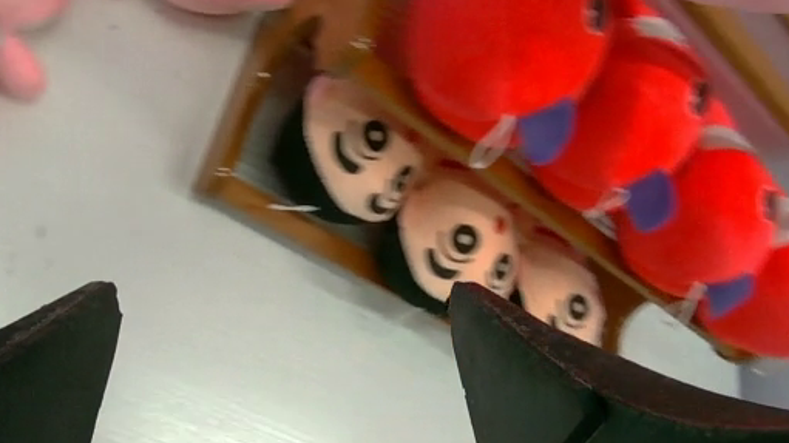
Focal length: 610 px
Does a leftward nudge carry the purple fin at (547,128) toward the centre or away from the centre of the image?
[a] away from the centre [b] toward the centre
Answer: [b]
Gust hitting the purple fin on its outward-facing side: would it move right or left in the photo?
[a] right [b] left
Answer: [b]
